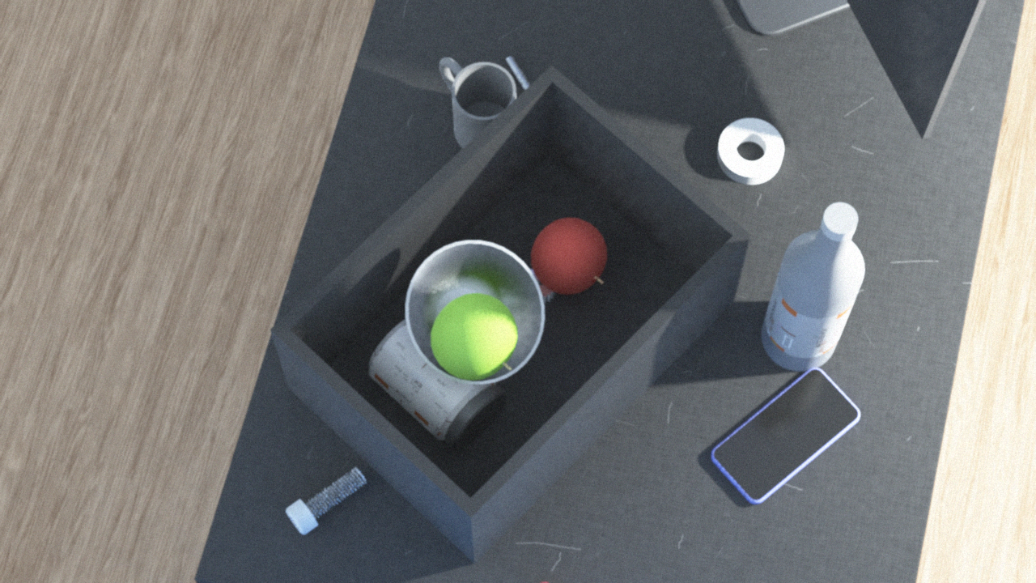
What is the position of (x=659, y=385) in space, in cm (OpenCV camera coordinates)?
(14.2, 9.4, 212.9)

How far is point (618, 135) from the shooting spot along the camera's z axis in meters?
2.041

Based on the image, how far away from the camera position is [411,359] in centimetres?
205.0

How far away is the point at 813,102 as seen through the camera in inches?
88.31

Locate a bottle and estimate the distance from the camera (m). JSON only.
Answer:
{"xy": [814, 292], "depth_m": 1.951}

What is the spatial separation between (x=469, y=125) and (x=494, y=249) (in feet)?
0.568

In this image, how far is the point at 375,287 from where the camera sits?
6.823ft

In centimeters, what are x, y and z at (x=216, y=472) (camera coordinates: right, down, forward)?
(-39.5, 23.7, 278.0)

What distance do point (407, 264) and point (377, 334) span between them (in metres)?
0.087

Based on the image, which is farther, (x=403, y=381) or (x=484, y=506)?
(x=403, y=381)

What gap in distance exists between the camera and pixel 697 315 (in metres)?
2.065

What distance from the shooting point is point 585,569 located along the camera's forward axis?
206.0cm

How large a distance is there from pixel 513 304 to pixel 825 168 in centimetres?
38.3

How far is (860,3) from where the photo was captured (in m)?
2.158

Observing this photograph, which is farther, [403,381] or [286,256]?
[286,256]

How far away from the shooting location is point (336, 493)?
81.30 inches

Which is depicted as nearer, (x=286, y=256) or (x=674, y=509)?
(x=674, y=509)

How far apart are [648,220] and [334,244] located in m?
0.324
